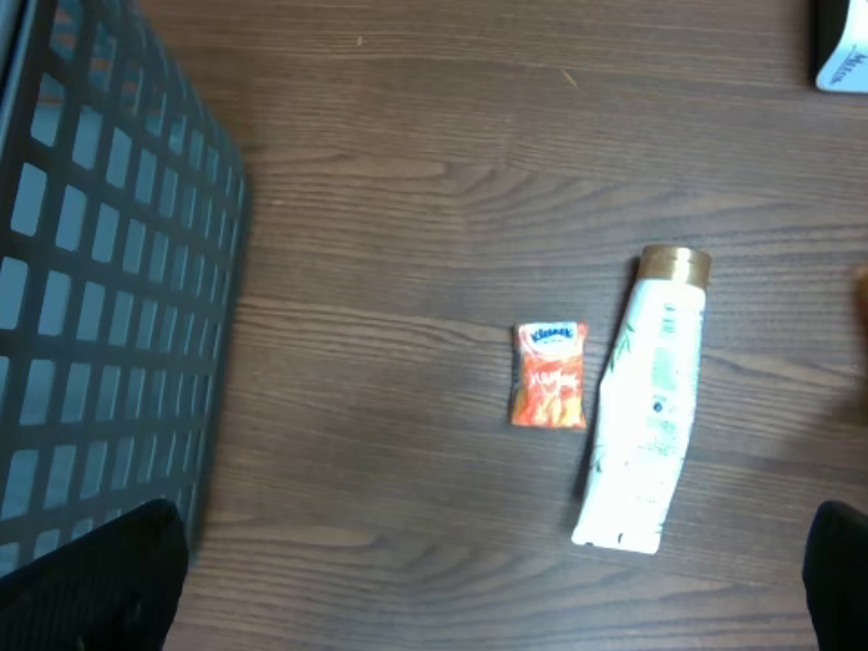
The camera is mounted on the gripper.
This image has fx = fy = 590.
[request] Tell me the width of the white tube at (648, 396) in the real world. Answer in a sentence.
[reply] Edge to edge, the white tube at (648, 396) spans 6.3 cm.
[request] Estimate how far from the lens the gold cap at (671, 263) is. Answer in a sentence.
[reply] The gold cap at (671, 263) appears at a camera distance of 40.7 cm.
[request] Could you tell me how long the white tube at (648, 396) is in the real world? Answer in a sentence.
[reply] Judging from the image, the white tube at (648, 396) is about 20.7 cm long.
